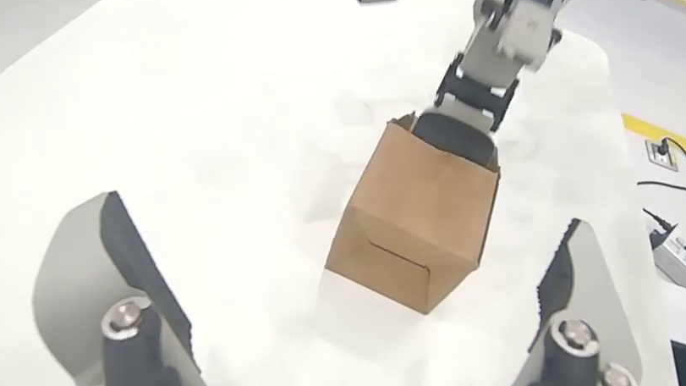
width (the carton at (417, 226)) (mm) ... 81
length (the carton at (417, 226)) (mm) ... 136
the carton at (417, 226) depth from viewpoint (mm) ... 231
